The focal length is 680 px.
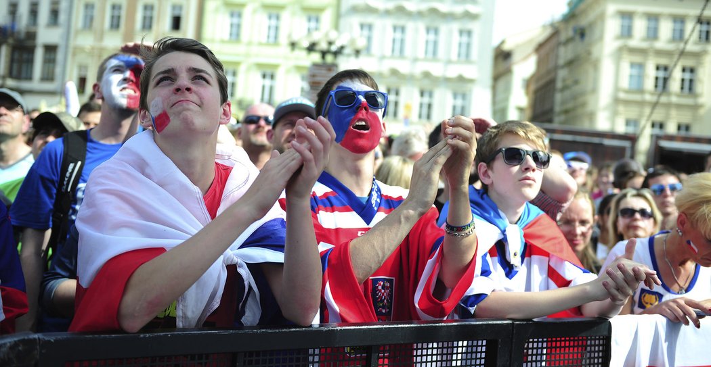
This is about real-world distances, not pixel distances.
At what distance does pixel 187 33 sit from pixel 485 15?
16.4 metres

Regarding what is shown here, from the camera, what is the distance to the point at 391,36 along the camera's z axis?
37188mm

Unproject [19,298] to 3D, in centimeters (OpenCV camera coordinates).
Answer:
(-117, 40, 238)

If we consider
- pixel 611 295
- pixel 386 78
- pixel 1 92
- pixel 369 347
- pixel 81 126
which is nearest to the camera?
pixel 369 347

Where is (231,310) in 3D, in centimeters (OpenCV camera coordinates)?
(-39, 40, 217)

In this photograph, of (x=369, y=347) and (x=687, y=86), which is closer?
(x=369, y=347)

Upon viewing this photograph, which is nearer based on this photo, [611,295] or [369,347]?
[369,347]

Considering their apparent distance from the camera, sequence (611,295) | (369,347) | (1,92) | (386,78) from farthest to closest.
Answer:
(386,78) → (1,92) → (611,295) → (369,347)

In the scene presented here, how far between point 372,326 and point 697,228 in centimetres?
192

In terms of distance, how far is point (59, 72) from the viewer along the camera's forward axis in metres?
41.1

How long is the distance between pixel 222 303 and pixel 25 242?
150cm

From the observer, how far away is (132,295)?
69.4 inches

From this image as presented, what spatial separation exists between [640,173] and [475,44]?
2978cm

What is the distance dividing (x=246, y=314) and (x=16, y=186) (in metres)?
2.86

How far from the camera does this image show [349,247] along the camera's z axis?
231cm

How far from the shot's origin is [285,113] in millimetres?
4570

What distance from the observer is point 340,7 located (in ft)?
123

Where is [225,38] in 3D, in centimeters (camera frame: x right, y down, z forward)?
(-720, -805, 3794)

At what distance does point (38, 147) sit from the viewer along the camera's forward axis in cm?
496

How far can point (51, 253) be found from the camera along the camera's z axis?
3404mm

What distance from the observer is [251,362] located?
1731mm

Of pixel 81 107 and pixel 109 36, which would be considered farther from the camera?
pixel 109 36

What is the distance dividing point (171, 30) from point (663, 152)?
94.4ft
